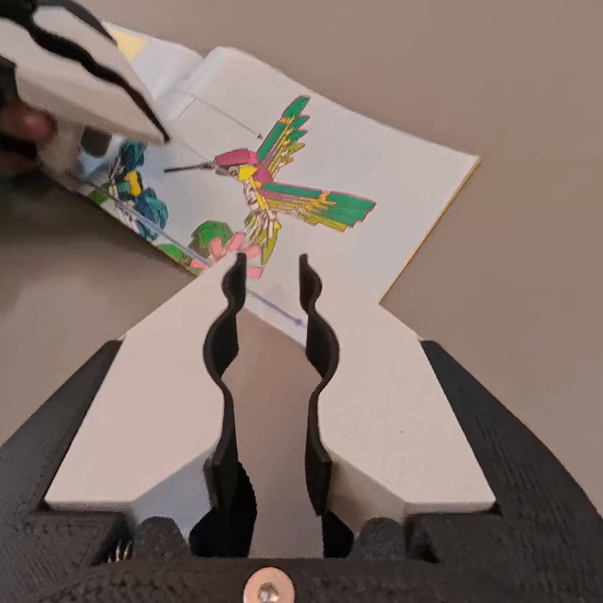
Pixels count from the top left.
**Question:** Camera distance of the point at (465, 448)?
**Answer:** approximately 7.4 cm

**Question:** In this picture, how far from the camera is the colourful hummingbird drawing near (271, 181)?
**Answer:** approximately 23.4 cm

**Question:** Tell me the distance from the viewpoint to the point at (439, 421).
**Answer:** approximately 7.8 cm

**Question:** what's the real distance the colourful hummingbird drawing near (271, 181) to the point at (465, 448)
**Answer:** approximately 18.9 cm

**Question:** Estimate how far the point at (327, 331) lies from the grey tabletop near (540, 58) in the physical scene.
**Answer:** approximately 23.2 cm

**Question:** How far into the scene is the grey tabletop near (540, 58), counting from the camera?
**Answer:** approximately 24.1 cm

